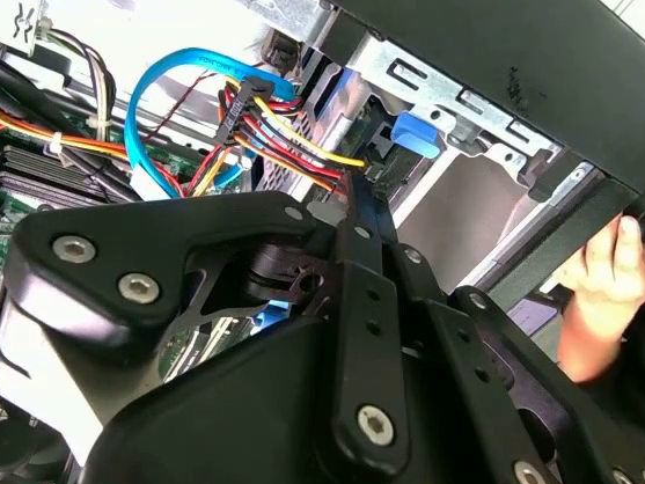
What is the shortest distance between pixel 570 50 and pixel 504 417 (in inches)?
4.10

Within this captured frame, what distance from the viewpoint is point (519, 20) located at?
0.118 meters

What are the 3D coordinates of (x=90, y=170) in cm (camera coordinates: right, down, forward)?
(-11.9, -3.6, 23.3)

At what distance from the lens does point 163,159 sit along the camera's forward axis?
308 mm

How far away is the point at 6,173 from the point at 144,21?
13.1cm

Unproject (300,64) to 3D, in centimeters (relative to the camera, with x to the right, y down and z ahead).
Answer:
(-1.2, -9.3, 23.7)

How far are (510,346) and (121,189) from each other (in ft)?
0.692

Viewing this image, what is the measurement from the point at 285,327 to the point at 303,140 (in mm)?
85

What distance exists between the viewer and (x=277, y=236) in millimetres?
106

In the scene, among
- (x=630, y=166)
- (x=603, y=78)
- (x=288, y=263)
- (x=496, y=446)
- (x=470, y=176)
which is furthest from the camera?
(x=470, y=176)

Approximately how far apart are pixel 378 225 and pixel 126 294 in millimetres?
79

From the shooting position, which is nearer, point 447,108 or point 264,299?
point 264,299

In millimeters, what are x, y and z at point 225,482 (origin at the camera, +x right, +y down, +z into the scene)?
(-12, 29, 56)

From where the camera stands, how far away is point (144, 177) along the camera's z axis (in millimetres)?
123

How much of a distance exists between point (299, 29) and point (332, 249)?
58 millimetres

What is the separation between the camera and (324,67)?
206mm

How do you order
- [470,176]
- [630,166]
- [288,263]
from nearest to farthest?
1. [288,263]
2. [630,166]
3. [470,176]

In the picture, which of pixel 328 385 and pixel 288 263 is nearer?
pixel 328 385

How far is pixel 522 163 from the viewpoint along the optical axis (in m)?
0.169

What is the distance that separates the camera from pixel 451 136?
6.27 inches

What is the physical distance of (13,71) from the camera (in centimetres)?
17.6

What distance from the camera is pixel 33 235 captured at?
0.227 ft

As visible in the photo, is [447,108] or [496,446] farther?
[447,108]
